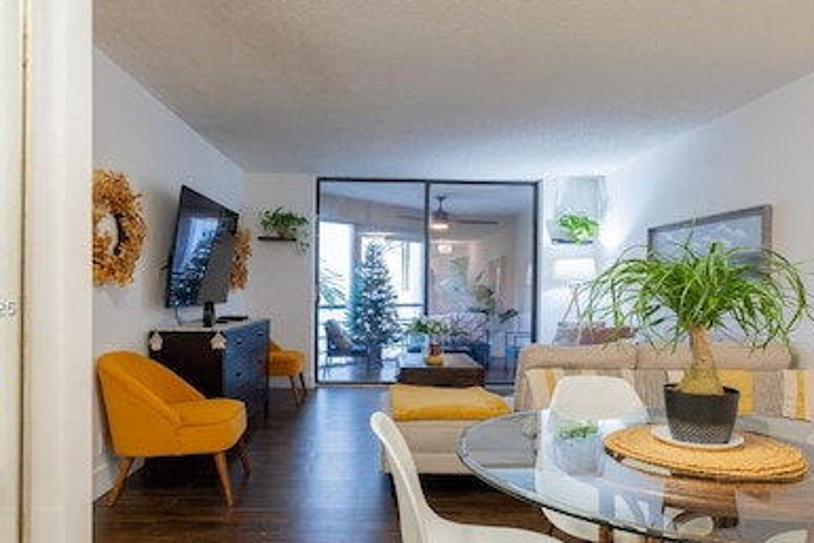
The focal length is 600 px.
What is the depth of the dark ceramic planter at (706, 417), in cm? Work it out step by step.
Endpoints: (664, 411), (738, 411)
Real size ~ 19.2 cm
Size in pixels = 738 - 664 = 74 px
Distance = focal length * real size / size in pixels = 600 * 19.2 / 74 = 155.7 cm
